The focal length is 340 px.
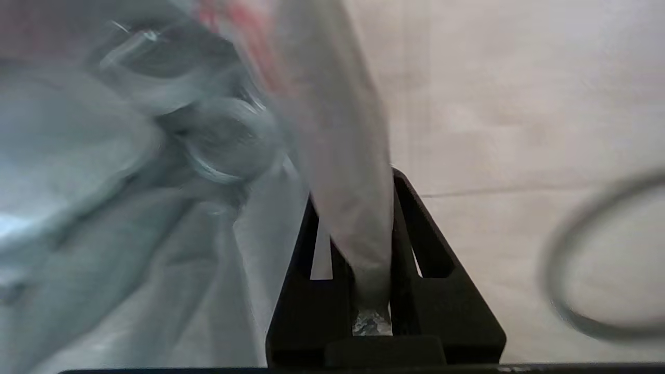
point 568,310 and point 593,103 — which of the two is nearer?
point 593,103

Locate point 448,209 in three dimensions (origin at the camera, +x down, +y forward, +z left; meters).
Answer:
(0.025, 0.394, -0.135)

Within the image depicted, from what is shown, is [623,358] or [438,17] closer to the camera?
[438,17]

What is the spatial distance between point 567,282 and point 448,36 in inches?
13.79

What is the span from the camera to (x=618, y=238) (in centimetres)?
39.1

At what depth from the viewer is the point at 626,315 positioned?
44.3cm

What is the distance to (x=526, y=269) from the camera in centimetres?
42.3

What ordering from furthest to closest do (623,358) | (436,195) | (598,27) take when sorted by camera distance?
(623,358) > (436,195) > (598,27)

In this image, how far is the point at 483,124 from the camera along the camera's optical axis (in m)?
0.34

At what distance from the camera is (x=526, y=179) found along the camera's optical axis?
368 mm

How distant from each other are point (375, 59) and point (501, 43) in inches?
4.59

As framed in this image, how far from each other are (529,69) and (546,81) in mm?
22

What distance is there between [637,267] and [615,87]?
240 millimetres

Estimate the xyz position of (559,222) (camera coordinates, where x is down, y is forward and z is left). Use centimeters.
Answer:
(4.1, 38.8, -26.5)

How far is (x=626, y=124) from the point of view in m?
0.33

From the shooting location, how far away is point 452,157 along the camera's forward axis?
0.36 metres

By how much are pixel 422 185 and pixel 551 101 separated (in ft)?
0.49

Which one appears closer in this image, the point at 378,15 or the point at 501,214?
the point at 378,15

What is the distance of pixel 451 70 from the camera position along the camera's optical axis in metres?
0.32

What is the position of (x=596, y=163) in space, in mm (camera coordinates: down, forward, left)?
(-25, 352, -281)

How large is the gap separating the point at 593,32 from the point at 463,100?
0.12 m

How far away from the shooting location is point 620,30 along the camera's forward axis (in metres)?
0.29

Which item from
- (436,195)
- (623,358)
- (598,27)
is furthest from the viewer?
(623,358)
